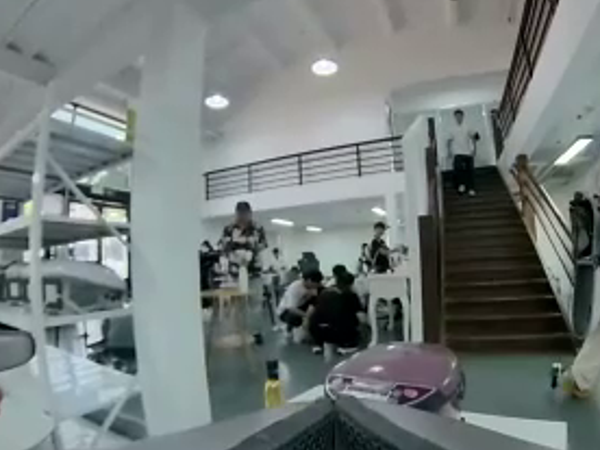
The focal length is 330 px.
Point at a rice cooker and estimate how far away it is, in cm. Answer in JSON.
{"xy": [394, 379], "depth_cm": 57.8}
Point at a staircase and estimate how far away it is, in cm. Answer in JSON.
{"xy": [496, 261], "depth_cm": 377.8}
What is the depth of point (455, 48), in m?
6.658
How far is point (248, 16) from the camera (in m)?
6.016
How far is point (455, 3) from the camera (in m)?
5.616
